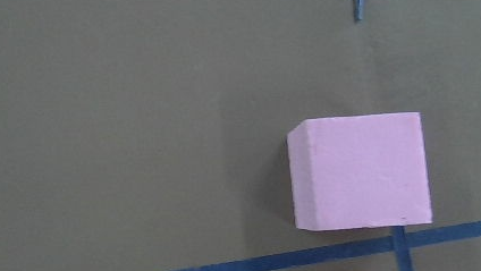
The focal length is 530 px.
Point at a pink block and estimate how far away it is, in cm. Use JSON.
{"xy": [357, 166], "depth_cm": 28.4}
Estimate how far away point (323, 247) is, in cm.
34.0
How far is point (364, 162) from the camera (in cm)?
28.4
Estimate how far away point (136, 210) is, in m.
0.333
